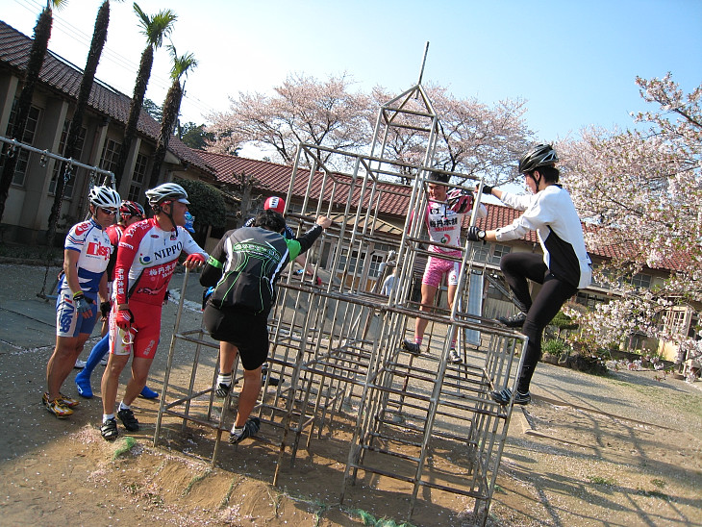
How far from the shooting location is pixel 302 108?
2956 centimetres

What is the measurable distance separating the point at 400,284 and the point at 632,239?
26.4 feet

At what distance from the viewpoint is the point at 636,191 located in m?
10.0

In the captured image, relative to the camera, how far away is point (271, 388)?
21.4 feet

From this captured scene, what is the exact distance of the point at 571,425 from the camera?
26.5 feet

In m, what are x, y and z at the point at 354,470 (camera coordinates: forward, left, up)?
(4.00, -0.03, -1.62)

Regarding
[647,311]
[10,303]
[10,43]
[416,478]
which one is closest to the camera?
[416,478]

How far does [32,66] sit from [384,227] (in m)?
9.77

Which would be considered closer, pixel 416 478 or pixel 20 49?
pixel 416 478

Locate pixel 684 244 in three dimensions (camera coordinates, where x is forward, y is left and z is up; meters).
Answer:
(8.06, -5.23, 0.29)

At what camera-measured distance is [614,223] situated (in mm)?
10742

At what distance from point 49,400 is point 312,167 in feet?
9.72

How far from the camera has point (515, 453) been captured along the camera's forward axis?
609 cm

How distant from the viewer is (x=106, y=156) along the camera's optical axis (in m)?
16.9

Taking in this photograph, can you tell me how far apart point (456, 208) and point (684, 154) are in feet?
24.9

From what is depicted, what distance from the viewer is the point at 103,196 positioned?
4496mm

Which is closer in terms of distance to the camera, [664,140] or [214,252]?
[214,252]

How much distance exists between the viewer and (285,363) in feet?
13.3

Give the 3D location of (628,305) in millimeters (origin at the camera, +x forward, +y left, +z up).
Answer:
(9125, -4929, -743)

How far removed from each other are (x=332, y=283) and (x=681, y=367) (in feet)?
59.5

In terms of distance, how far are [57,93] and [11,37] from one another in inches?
90.0

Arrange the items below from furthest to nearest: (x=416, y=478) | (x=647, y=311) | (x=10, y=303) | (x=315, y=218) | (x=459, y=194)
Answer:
1. (x=647, y=311)
2. (x=10, y=303)
3. (x=459, y=194)
4. (x=315, y=218)
5. (x=416, y=478)

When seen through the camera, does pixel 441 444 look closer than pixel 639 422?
Yes
